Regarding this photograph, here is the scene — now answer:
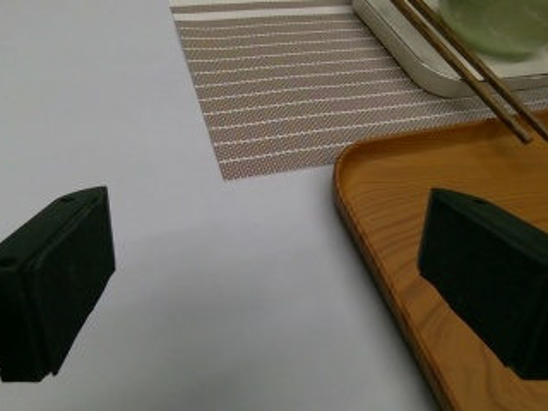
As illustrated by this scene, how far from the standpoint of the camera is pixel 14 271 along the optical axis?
59 mm

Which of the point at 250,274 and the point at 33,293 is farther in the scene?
the point at 250,274

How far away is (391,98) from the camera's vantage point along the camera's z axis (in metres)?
0.250

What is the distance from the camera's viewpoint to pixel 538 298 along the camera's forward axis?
0.072 meters

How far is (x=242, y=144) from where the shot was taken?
20.5cm

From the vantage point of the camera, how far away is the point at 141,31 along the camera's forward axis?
0.827ft

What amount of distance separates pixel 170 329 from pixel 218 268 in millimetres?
33

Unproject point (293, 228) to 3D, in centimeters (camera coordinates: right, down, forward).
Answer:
(0.9, 1.1, 18.1)

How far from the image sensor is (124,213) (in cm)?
16.9

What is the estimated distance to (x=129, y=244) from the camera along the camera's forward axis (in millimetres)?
160

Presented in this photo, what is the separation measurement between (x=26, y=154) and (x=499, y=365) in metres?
0.234

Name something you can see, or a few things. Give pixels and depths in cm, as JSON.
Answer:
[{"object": "white table cover", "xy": [52, 110], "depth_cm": 19.7}]

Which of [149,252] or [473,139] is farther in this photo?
[473,139]

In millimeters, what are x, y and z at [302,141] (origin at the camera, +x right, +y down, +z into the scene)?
(16, -37, 215)

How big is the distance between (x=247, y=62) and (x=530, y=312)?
0.726 feet

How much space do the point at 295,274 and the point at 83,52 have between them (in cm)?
19.6

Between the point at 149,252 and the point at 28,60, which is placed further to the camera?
the point at 28,60

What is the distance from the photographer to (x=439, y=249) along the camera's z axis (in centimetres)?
9.7
